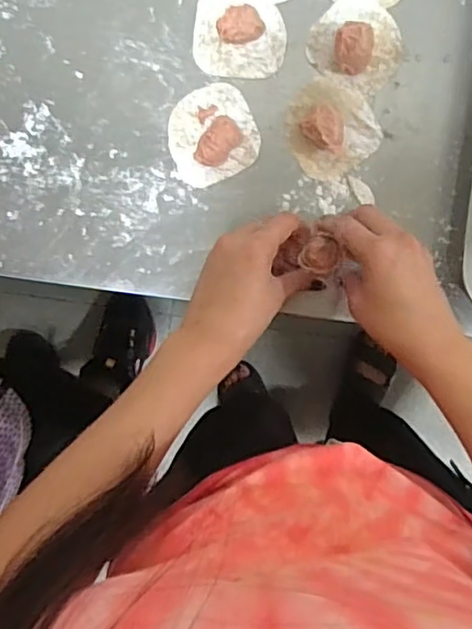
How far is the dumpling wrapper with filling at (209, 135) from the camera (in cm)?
49.8
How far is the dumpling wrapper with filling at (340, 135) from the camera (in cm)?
49.2
